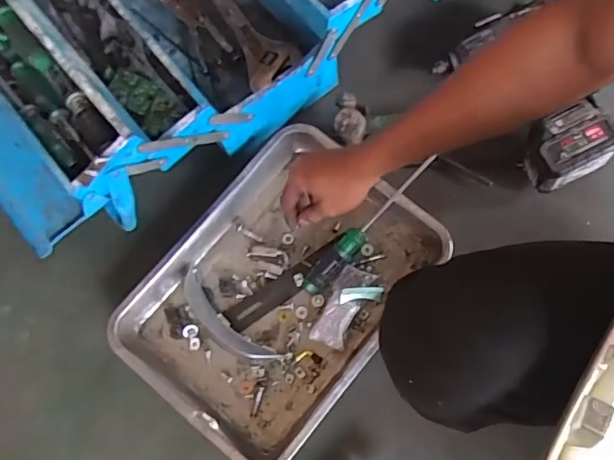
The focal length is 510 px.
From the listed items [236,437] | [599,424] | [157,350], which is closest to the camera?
[599,424]

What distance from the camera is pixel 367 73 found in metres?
0.783

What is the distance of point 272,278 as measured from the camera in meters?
0.712

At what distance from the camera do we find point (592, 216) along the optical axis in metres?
0.697

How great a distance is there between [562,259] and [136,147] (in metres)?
0.459

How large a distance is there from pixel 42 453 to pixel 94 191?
35.4 cm

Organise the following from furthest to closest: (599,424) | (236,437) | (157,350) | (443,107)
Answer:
1. (157,350)
2. (236,437)
3. (443,107)
4. (599,424)

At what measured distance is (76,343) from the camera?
2.387 feet

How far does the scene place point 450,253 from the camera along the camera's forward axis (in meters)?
0.653

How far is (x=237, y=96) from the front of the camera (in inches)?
31.04

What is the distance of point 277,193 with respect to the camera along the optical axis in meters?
0.745

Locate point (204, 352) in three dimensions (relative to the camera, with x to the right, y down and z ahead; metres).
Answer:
(-0.133, 0.164, 0.694)

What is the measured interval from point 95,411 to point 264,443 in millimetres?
230

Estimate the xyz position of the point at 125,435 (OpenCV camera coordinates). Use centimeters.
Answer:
(-23.4, 26.9, 68.5)

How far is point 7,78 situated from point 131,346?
1.155ft

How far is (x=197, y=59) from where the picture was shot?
2.667ft

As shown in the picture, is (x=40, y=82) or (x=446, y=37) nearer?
(x=40, y=82)

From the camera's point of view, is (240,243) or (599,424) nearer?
(599,424)

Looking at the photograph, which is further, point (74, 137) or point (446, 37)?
point (446, 37)

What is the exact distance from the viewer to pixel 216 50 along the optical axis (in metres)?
0.804

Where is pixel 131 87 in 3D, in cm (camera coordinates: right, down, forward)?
(-21.6, -17.6, 68.8)

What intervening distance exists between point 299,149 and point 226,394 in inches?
13.75

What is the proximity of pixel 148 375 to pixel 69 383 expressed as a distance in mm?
132
